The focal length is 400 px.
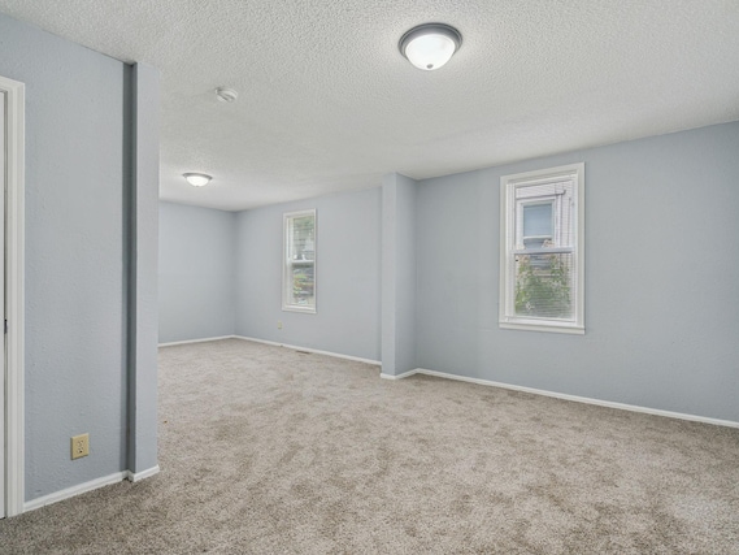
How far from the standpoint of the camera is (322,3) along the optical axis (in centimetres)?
184

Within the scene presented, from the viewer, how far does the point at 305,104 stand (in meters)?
2.91

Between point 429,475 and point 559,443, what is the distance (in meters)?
1.09

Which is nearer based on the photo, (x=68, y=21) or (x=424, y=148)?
(x=68, y=21)

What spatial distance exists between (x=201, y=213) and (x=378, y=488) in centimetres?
609

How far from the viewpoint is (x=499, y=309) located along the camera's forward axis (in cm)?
434

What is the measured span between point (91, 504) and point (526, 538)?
2138 mm

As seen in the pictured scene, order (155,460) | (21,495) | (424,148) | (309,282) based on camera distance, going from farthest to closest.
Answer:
(309,282), (424,148), (155,460), (21,495)

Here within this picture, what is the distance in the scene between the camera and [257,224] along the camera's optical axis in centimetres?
711

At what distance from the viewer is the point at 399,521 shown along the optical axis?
1.95 meters

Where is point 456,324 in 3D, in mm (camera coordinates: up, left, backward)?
(-544, -1011, -4675)

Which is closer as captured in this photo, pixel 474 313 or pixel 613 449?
pixel 613 449

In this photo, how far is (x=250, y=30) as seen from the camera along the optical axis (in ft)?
6.75

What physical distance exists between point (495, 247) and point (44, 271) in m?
3.83

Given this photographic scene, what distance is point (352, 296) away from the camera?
18.9 feet

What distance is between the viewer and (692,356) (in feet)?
10.8

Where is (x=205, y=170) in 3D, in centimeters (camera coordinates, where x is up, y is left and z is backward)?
(124, 191, -471)

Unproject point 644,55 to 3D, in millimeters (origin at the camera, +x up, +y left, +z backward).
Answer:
(1230, -1526, -2225)

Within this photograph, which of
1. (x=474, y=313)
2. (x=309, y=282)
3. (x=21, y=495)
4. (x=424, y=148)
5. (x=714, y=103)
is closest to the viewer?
(x=21, y=495)

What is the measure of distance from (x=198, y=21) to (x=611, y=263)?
3.67 metres

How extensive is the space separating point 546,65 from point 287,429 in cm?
302

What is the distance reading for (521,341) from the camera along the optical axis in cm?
418

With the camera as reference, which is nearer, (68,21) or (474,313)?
(68,21)
